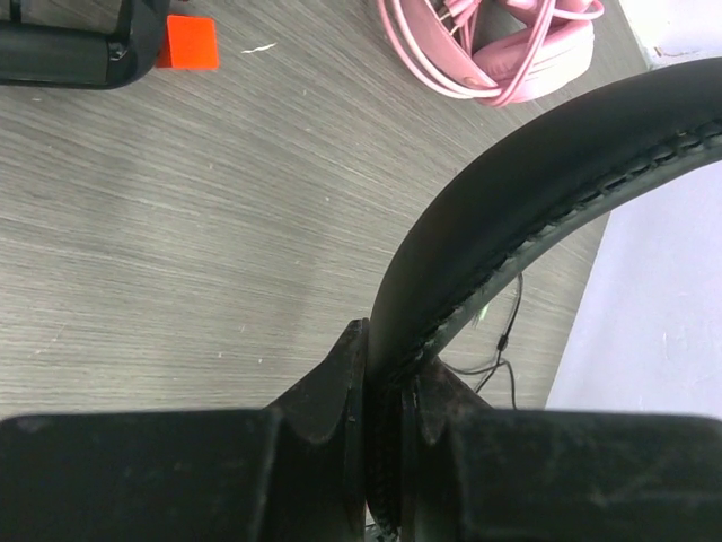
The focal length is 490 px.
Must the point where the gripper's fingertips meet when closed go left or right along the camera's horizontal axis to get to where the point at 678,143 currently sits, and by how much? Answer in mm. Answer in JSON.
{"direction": "right", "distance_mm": 41}

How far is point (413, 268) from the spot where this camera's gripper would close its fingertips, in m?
0.063

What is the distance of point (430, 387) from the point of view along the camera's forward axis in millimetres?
92

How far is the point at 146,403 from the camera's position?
1.037 feet

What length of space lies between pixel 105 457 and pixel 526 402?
2.572ft

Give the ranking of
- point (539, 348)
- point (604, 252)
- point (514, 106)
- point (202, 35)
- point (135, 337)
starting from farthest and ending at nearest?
point (604, 252) > point (539, 348) > point (514, 106) > point (135, 337) > point (202, 35)

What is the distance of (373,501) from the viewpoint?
10.0 centimetres

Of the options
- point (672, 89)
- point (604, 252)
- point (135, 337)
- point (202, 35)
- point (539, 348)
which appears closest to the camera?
point (672, 89)

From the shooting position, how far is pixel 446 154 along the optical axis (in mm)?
459

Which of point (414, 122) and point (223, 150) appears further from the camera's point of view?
point (414, 122)

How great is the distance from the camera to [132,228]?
28.5cm

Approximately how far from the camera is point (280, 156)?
13.33 inches

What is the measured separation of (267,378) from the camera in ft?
1.244

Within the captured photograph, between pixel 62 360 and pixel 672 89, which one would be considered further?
pixel 62 360

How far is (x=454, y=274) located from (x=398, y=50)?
1.062 ft

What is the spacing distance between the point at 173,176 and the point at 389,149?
18.3 cm

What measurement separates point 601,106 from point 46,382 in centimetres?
30.1

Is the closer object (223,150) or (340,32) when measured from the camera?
(223,150)

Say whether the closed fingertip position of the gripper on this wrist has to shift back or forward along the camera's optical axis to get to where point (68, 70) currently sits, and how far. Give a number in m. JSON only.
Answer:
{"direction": "forward", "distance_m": 0.079}

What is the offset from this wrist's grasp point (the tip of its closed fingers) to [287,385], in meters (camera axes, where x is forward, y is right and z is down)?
(0.245, -0.065, 0.073)

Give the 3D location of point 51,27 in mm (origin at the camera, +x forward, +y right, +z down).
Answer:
(220, -135, -106)

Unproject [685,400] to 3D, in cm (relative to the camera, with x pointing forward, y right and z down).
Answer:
(68.6, 48.0, 19.1)

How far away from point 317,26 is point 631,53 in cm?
58.5

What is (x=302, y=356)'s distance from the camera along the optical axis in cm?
39.8

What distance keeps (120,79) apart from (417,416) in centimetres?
24.0

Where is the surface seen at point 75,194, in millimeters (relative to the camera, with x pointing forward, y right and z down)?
(261, -148, -40)

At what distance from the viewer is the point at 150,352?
31.0cm
